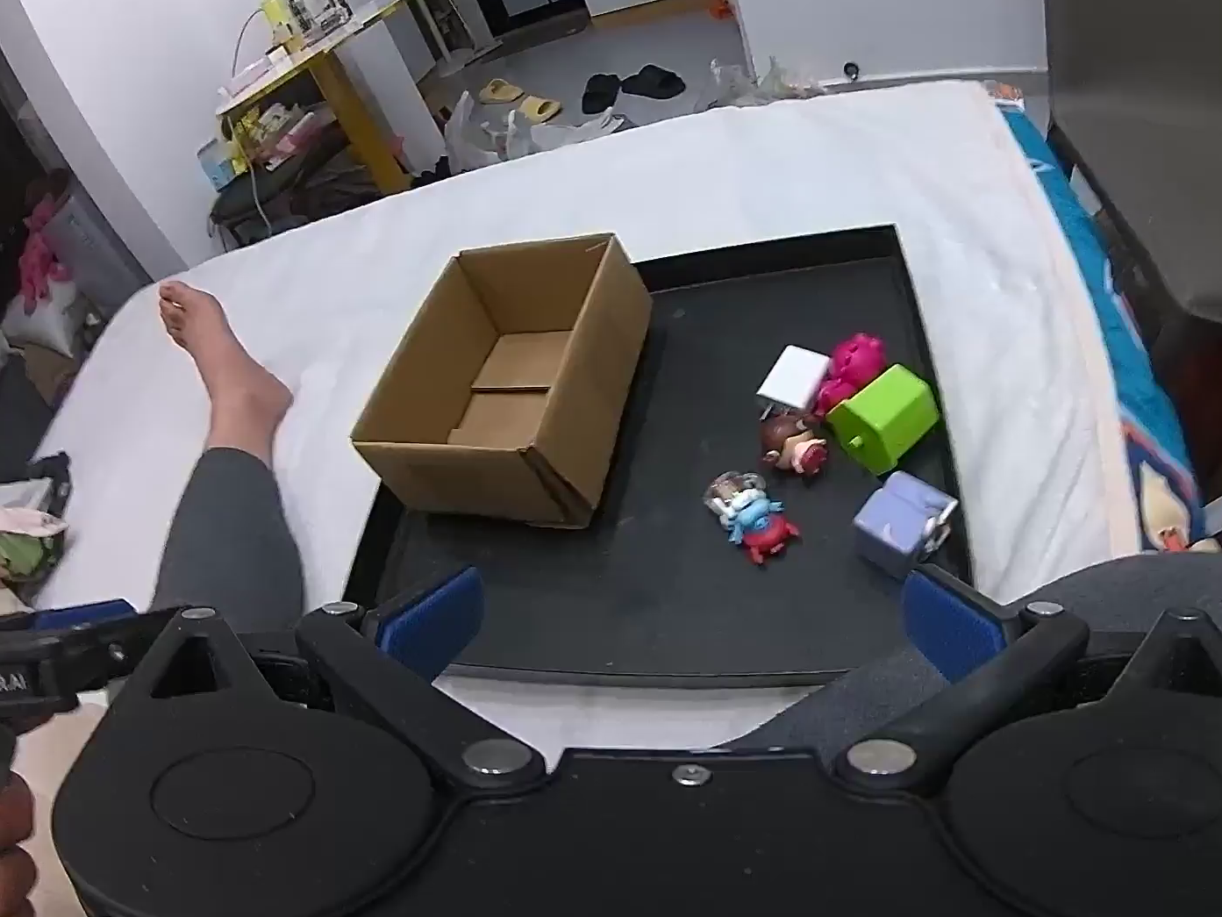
If someone looks at a mirrored copy of this photo, which side, left or right, should they search for the pink toy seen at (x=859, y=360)?
left
If this photo were printed on thin paper, held up to a light and viewed from the back, on which side would the green block seen at (x=883, y=419) be: left or right?
left
